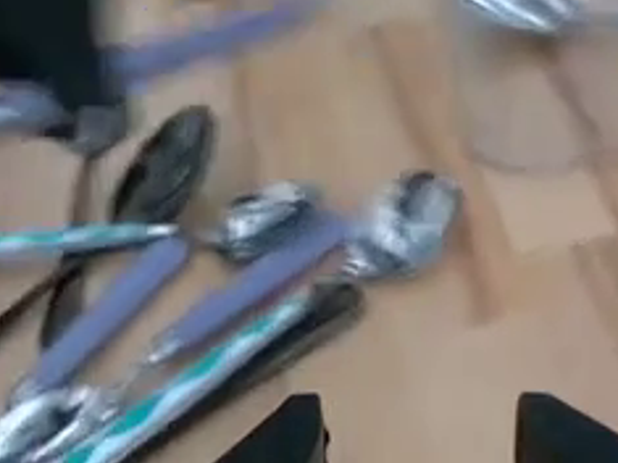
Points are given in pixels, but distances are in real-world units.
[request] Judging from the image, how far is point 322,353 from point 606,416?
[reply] Approx. 104 mm.
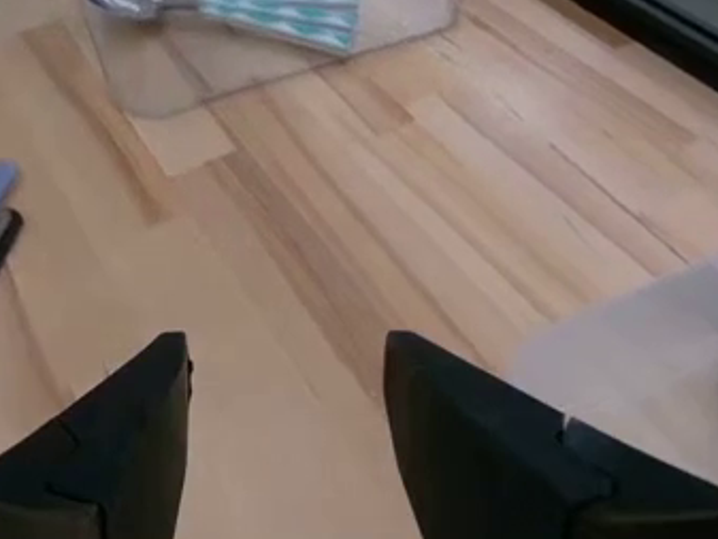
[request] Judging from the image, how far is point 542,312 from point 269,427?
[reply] Approx. 134 mm.
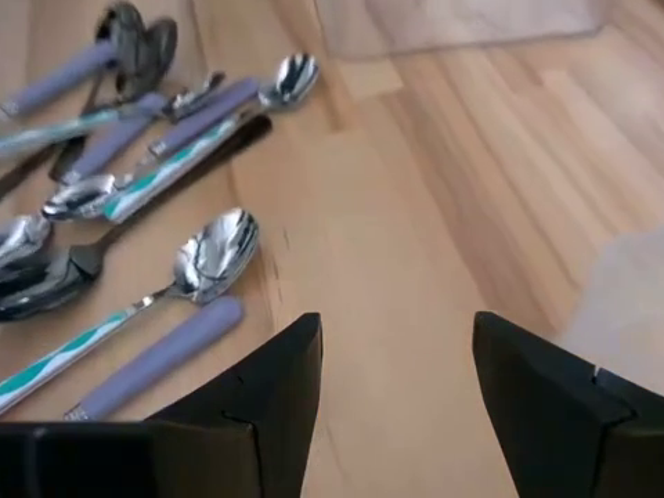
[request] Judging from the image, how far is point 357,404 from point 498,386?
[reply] Approx. 136 mm.
